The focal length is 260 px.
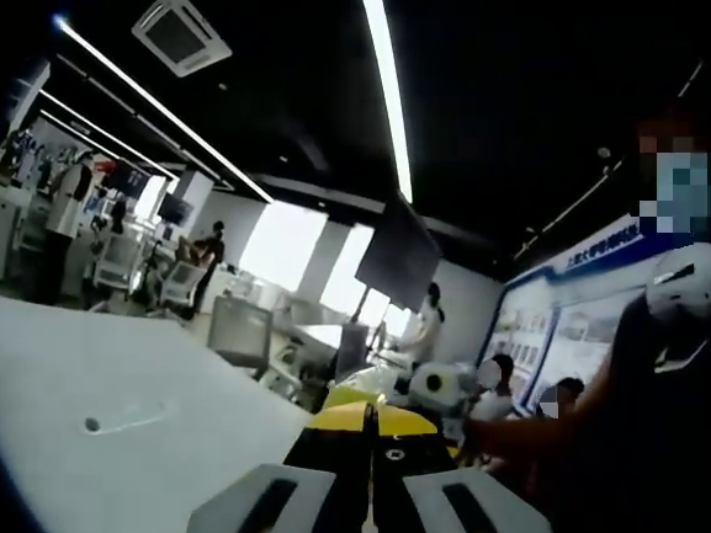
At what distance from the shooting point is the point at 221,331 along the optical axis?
51.78 inches

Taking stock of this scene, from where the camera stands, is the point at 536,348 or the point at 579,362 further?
the point at 536,348

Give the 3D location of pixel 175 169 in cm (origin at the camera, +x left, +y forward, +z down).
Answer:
(500.5, 559.4, -275.5)

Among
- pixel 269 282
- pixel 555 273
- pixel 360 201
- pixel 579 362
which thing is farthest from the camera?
pixel 269 282

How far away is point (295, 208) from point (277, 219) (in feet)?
1.549

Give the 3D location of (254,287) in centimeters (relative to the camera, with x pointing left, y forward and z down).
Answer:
(186.4, 455.1, 36.6)

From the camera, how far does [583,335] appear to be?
1364 mm

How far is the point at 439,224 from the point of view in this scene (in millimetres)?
3936

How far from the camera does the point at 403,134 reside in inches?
73.40

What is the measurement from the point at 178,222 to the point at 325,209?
3235 mm

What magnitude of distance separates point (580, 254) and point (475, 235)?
197.9cm

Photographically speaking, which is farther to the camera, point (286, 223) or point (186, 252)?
point (286, 223)

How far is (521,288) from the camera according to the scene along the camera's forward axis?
10.793 ft

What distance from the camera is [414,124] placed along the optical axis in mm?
2365

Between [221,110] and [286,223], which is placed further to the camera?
[286,223]

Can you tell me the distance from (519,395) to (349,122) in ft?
11.522

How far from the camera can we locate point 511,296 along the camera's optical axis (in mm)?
3610

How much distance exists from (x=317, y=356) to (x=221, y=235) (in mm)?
2214

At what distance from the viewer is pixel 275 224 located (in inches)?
226.66

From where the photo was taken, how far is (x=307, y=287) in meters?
5.203

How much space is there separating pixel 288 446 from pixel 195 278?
103.80 inches

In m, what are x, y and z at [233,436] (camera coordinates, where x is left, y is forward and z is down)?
(0.319, 0.505, 0.421)

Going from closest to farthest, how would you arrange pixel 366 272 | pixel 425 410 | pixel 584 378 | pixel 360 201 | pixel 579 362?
pixel 425 410 → pixel 366 272 → pixel 584 378 → pixel 579 362 → pixel 360 201
